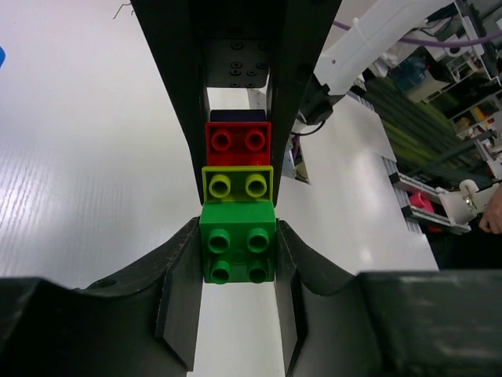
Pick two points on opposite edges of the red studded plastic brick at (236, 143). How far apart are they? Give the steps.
Actual size ≈ 3.2 cm
Edges: (206, 143), (270, 143)
Apparent size = 270 - 206 = 64 px
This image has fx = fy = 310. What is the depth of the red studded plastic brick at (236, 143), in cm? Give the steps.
Distance from the camera = focal length * actual size / apparent size = 310 * 3.2 / 64 = 15.5 cm
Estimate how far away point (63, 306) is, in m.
0.042
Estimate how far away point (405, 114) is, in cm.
418.6
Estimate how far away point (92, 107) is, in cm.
39.7
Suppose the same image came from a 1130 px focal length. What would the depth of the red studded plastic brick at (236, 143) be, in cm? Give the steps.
Distance from the camera = focal length * actual size / apparent size = 1130 * 3.2 / 64 = 56.5 cm
